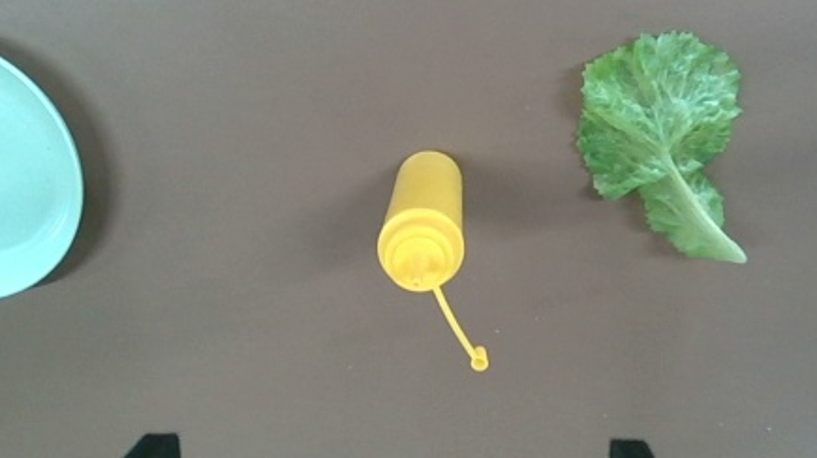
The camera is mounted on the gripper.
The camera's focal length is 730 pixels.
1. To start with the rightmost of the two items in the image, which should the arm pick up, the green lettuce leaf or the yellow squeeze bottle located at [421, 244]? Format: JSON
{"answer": "the green lettuce leaf"}
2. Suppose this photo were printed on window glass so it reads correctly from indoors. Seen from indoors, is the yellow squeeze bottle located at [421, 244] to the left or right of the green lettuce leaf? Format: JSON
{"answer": "left"}
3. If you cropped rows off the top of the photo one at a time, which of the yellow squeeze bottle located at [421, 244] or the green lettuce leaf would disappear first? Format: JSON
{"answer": "the green lettuce leaf"}
